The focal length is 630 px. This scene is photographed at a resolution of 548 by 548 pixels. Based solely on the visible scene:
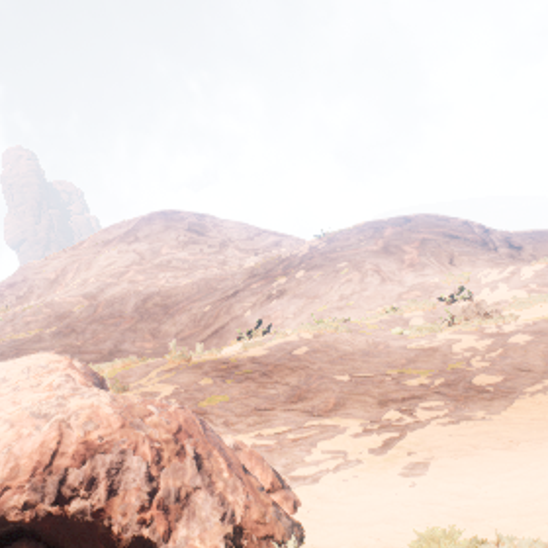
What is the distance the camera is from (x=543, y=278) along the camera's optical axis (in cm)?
2000

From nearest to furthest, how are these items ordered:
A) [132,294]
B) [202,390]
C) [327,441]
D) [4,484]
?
[4,484]
[327,441]
[202,390]
[132,294]

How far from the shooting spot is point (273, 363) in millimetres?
12239

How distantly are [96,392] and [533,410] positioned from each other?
595cm

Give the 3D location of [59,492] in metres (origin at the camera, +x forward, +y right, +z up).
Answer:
(4.97, -1.65, -1.63)

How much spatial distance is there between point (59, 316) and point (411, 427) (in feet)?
79.2

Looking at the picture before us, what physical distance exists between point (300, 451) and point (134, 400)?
2.98m

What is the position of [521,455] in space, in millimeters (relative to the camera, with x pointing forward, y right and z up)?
(6744, 2472, -1775)

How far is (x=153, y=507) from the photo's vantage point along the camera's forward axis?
5138 millimetres

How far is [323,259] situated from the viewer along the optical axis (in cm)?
2779

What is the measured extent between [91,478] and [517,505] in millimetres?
3347

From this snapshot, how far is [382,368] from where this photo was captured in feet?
39.4

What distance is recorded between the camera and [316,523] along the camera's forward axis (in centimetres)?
614

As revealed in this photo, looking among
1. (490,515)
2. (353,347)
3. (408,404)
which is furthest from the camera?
(353,347)

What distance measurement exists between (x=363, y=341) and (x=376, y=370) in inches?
82.6

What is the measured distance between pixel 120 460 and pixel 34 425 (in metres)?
0.79

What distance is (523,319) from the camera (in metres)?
15.5

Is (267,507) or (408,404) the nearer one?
(267,507)

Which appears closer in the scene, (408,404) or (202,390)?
(408,404)

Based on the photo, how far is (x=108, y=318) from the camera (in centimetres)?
2772

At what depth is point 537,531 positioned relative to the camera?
466 centimetres

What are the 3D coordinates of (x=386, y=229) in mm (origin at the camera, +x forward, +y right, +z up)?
(29200, 5128, 2151)

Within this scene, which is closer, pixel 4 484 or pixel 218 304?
pixel 4 484
